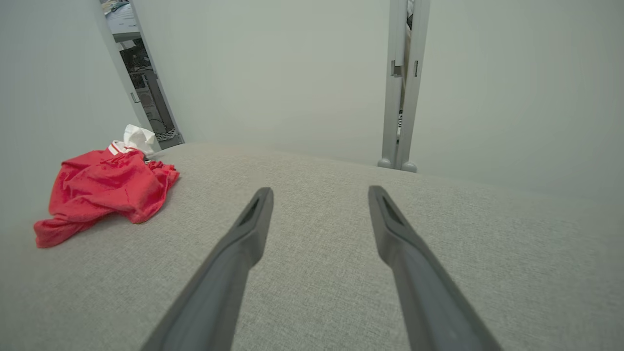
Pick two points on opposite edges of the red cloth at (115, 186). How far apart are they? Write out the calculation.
True size: about 20.3 cm
Opposite edges: (49, 204), (176, 170)
Apparent size = sqrt((176 - 49)^2 + (204 - 170)^2) = 131 px
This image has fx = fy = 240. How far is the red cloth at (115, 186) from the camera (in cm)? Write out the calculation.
Distance from the camera = focal length * true size / apparent size = 240 * 20.3 / 131 = 37.2 cm
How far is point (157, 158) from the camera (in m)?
0.533
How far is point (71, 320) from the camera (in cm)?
21.7
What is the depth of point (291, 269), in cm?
23.4
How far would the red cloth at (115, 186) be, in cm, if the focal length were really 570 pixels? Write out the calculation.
Distance from the camera = focal length * true size / apparent size = 570 * 20.3 / 131 = 88.3 cm
